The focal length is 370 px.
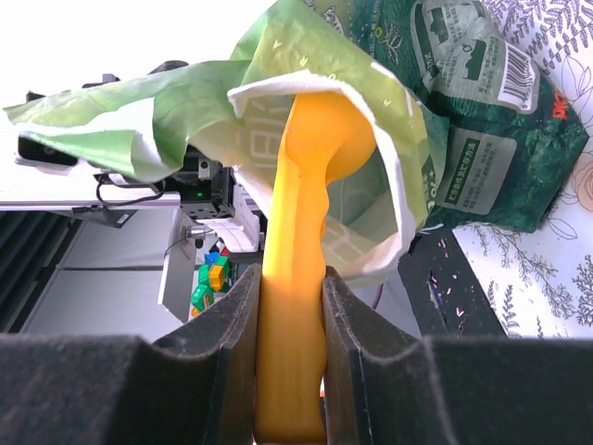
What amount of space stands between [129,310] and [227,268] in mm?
975

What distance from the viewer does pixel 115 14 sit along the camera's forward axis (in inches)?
23.09

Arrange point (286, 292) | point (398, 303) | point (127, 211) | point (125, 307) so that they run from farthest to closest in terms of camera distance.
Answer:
point (125, 307) > point (127, 211) > point (398, 303) > point (286, 292)

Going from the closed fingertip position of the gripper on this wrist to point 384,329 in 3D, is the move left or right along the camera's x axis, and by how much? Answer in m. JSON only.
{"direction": "right", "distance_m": 0.021}

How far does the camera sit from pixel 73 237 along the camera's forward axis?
143.71 inches

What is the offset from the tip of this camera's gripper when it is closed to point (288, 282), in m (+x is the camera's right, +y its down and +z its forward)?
(-0.001, -0.001, -0.027)

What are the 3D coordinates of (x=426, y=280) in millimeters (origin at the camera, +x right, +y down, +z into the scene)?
(133, 55, 371)

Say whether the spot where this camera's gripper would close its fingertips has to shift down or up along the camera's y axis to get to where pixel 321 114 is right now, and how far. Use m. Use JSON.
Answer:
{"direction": "up", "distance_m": 0.068}

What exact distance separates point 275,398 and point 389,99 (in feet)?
0.36

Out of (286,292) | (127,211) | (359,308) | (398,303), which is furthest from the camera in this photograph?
(127,211)

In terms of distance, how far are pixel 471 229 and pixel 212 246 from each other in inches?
116.57

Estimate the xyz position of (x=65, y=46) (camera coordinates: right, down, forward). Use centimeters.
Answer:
(-39.5, -30.7, 61.4)

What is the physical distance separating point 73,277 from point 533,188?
390.6cm

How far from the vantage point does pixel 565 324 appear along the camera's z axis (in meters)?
0.19

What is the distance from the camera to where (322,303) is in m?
0.11

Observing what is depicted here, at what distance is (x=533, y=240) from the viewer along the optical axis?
217mm

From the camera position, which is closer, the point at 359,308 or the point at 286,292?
the point at 359,308

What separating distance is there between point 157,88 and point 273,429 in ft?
0.46

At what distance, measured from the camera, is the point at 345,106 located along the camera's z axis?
16.0 cm

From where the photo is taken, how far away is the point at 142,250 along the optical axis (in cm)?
348.9

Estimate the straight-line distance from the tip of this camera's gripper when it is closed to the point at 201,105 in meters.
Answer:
0.08

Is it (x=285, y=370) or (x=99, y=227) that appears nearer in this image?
(x=285, y=370)

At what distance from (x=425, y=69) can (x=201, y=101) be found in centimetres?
12.4

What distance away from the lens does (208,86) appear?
6.35 inches

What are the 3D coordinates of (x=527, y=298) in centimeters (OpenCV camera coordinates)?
(14.2, 4.4, 22.1)

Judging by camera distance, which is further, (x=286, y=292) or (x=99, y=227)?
(x=99, y=227)

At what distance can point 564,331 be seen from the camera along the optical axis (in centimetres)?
19.3
